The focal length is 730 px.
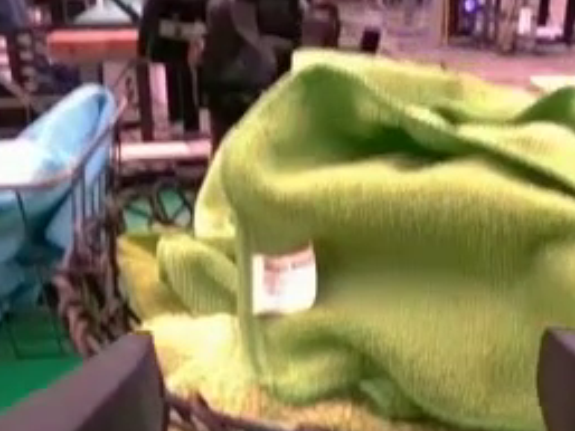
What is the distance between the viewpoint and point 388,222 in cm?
24.2

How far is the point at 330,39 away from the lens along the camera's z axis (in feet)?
1.877

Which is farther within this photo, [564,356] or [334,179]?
[334,179]

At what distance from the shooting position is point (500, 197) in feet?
0.768

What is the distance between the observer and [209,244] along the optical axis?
1.066ft

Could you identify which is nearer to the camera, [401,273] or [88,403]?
[88,403]

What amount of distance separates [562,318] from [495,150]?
0.194 ft

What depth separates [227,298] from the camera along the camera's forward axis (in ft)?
1.020

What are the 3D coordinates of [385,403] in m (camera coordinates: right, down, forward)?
(0.034, 0.066, 0.249)

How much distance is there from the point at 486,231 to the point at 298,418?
0.295ft

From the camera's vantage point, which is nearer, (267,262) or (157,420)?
(157,420)

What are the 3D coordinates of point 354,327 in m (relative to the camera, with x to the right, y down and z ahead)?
(0.023, 0.038, 0.247)

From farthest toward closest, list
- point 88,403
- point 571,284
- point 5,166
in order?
point 5,166 > point 571,284 > point 88,403

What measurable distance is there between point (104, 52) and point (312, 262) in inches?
80.21

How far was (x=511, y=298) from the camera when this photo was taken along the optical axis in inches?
9.46

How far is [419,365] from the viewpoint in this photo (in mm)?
239

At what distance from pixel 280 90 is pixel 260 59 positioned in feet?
0.972

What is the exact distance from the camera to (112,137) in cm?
53.0

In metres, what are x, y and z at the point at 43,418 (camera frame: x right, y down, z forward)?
(-0.026, 0.021, 0.075)

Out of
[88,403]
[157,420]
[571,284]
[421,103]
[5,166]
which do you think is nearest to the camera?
[88,403]

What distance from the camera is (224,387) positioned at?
26.0cm

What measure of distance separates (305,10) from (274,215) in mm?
377

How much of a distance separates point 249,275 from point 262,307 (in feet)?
0.044
